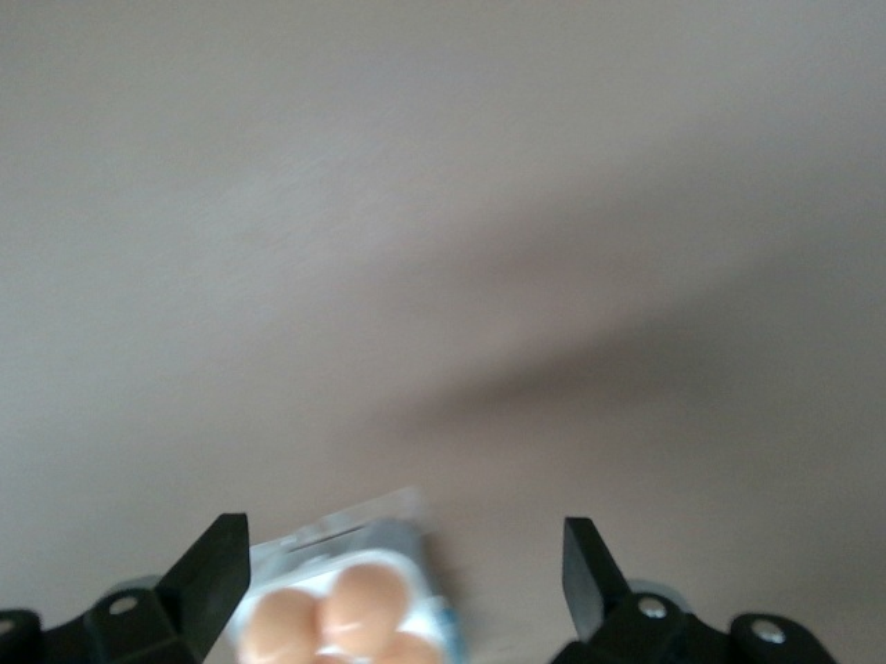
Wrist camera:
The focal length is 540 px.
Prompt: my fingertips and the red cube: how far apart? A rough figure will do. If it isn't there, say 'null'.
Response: null

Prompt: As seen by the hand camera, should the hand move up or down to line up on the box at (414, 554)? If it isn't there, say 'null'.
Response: Go down to aim at the box at (414, 554).

